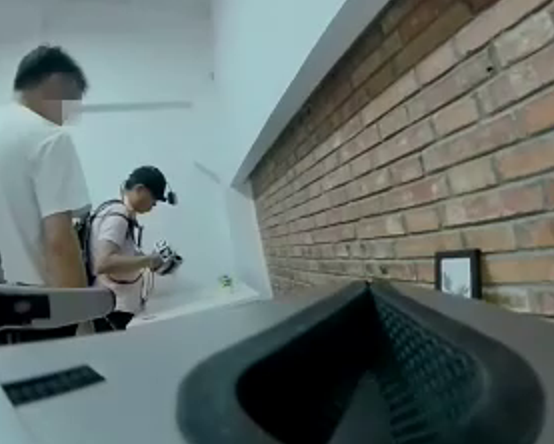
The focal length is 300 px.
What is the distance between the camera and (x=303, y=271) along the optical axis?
1.474m

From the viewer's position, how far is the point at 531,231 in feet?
1.190

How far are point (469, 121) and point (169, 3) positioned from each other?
2.929m

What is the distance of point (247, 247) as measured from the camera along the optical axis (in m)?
2.266

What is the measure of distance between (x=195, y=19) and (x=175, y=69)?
1.801 feet

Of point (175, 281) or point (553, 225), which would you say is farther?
point (175, 281)

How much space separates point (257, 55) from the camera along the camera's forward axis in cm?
111.5

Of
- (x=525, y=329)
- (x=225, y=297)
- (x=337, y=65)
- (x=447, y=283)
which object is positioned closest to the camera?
(x=525, y=329)

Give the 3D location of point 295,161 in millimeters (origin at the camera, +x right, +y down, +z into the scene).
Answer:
(71, -258, 1296)

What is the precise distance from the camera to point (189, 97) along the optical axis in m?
2.343

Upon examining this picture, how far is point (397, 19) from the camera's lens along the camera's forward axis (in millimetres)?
524

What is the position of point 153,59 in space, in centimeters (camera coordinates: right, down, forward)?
(-108.7, -124.7, 229.2)

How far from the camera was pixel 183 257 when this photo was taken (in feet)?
7.341

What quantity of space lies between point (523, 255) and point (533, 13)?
38.6 cm

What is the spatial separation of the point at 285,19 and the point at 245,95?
62.1cm

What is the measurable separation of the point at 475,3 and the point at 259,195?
178.9 centimetres

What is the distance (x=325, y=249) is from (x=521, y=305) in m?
0.785

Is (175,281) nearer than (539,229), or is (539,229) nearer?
(539,229)

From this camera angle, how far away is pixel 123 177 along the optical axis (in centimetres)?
220.4

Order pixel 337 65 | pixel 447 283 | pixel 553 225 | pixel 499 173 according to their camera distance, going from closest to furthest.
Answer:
pixel 553 225 → pixel 499 173 → pixel 447 283 → pixel 337 65

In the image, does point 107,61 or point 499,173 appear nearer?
point 499,173

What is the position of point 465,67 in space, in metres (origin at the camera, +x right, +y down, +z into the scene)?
(0.313, -0.259, 0.399)

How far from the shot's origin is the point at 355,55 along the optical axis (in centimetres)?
71.2
